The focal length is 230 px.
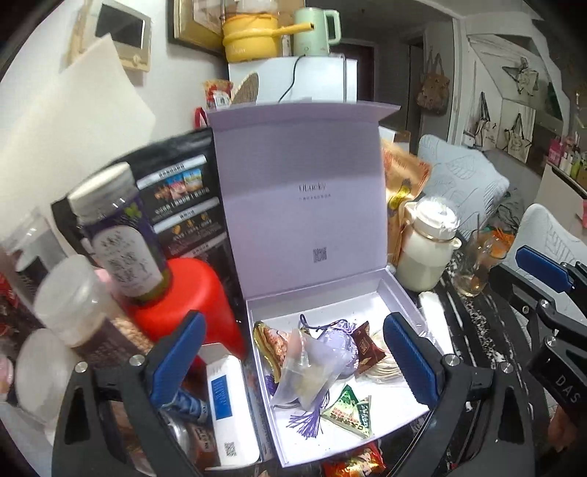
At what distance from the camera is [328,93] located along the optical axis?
2.399ft

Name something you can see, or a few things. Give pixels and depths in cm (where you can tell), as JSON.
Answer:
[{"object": "brown sweet", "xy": [367, 345], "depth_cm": 26.0}, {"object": "open lilac gift box", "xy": [399, 293], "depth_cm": 30.6}, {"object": "lilac tasselled sachet", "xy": [339, 343], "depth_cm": 26.2}, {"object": "purple-labelled bottle", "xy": [121, 235], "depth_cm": 13.0}, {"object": "clear plastic pouch", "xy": [306, 371]}, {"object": "red container", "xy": [191, 297], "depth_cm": 18.6}]

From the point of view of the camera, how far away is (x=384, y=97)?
268.2cm

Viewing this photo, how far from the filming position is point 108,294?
0.115 metres

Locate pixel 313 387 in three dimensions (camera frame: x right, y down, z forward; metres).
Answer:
(0.025, 0.159, 0.221)

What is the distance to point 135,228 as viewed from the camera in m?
0.140

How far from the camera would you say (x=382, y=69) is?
2.448m

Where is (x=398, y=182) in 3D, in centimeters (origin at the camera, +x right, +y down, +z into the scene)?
(15.8, -9.8, 29.9)

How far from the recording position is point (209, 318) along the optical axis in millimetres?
189

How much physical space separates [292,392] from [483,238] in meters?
0.411

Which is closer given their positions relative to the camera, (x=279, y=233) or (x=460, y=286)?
(x=279, y=233)

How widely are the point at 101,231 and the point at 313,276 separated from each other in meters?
0.259

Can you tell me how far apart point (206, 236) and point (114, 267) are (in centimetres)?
13.6

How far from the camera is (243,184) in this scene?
0.257m

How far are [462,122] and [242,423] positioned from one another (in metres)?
2.147

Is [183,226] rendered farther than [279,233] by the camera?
No

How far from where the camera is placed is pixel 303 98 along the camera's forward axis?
29.29 inches

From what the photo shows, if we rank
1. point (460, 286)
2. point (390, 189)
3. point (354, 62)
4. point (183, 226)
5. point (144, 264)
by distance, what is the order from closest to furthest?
point (144, 264) < point (183, 226) < point (390, 189) < point (460, 286) < point (354, 62)
